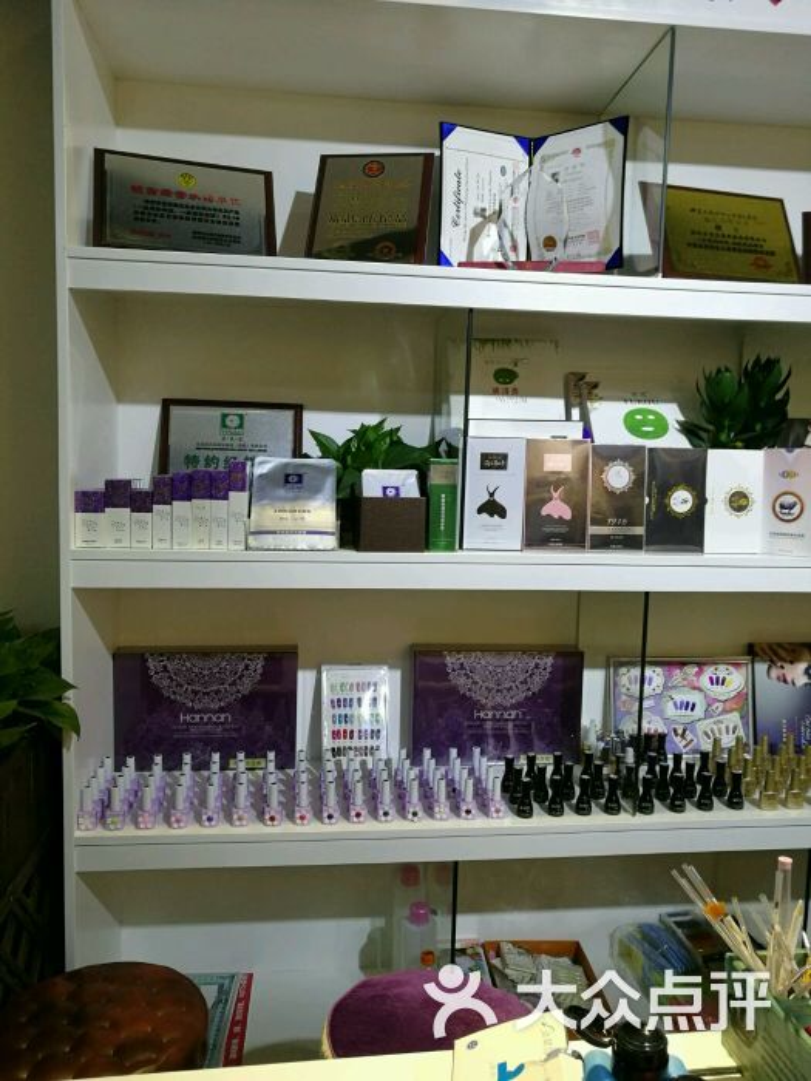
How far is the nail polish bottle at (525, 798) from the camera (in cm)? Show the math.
Edges: (527, 777), (524, 818)
Real span ≈ 7.6 cm
Apparent span = √((527 - 524)² + (818 - 777)²) = 41 px
Focal length ≈ 840 px
Distance from the camera = focal length · real span / apparent span = 840 · 7.6 / 41 = 155.7 cm
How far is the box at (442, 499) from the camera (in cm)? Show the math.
Edges: (443, 459), (442, 552)
Real span ≈ 16.7 cm
Apparent span = √((443 - 442)² + (552 - 459)²) = 93 px
Distance from the camera = focal length · real span / apparent span = 840 · 16.7 / 93 = 150.8 cm
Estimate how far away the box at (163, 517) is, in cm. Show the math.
Edges: (161, 475), (161, 550)
Real span ≈ 12.6 cm
Apparent span = 550 - 475 = 75 px
Distance from the camera = focal length · real span / apparent span = 840 · 12.6 / 75 = 141.1 cm
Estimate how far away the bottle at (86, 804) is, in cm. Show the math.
Edges: (88, 783), (86, 831)
Real span ≈ 8.9 cm
Apparent span = √((88 - 86)² + (831 - 783)²) = 48 px
Distance from the camera = focal length · real span / apparent span = 840 · 8.9 / 48 = 155.8 cm
